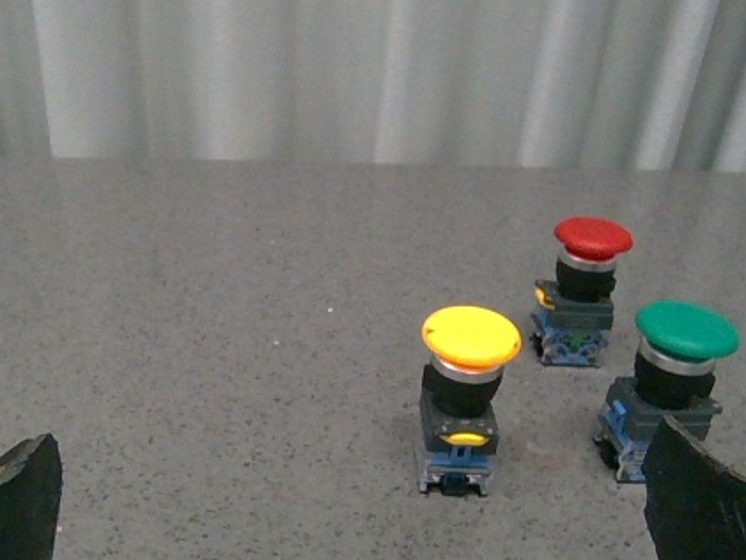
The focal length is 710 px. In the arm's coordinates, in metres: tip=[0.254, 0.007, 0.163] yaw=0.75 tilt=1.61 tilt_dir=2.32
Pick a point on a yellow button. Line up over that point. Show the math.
Yellow button: pixel (472, 337)
Spot straight below the gripper: below the picture
Offset right in the picture: about 0.069 m
Offset up in the picture: about 0.160 m
Picture right, in the arm's axes = (cos(yaw), sin(yaw)) = (cos(0.75), sin(0.75)) = (0.732, 0.682)
Picture up, in the arm's axes = (-sin(yaw), cos(yaw)) = (-0.682, 0.732)
Move = offset right * picture right + offset up * picture up = 0.069 * (0.732, 0.682) + 0.160 * (-0.682, 0.732) = (-0.059, 0.164) m
Target = tip + move = (0.254, 0.007) + (-0.059, 0.164) = (0.195, 0.171) m
Distance to move = sqrt((-0.059)^2 + 0.164^2) = 0.174 m
Lined up to begin with (within 0.02 m)? 0.174 >= 0.02, so no
